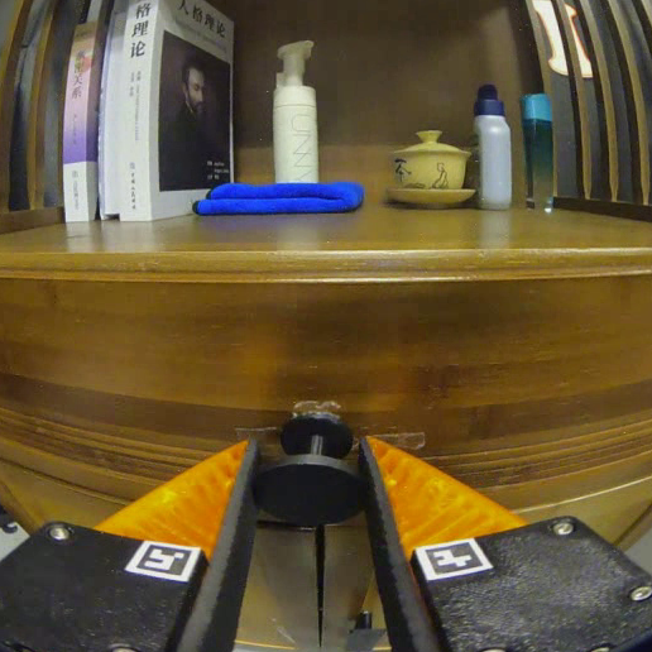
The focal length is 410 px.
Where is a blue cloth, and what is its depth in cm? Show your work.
Position in the image: (281, 199)
Edges: (202, 200), (362, 196)
Apparent span = √((362 − 202)² + (200 − 196)²) = 160 px
True span ≈ 13.8 cm
Depth = focal length × true span ÷ apparent span = 410 × 13.8 ÷ 160 = 35.4 cm
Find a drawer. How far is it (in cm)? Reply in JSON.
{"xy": [322, 354], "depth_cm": 14.0}
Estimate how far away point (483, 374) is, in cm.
13.7
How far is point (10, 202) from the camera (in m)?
0.289
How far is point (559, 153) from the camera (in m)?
0.423
